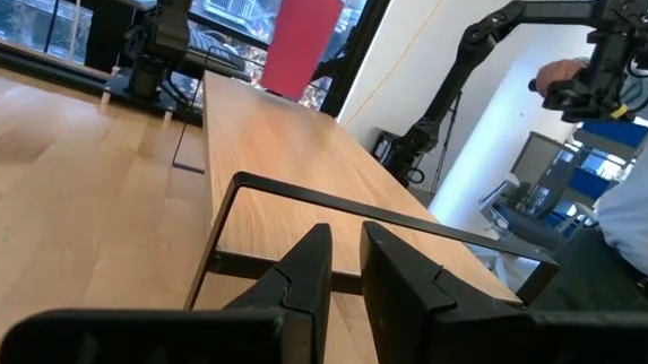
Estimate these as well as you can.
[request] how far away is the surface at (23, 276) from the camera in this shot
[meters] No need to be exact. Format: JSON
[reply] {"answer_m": 0.27}
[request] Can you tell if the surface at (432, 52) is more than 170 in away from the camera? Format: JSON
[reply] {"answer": false}
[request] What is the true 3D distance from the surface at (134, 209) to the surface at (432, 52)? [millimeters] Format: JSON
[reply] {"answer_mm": 2592}
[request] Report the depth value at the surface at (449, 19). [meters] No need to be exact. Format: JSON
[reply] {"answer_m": 2.53}
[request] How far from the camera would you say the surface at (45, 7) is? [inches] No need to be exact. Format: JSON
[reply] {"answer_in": 33}
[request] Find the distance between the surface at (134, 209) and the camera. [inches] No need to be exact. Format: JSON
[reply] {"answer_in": 16}
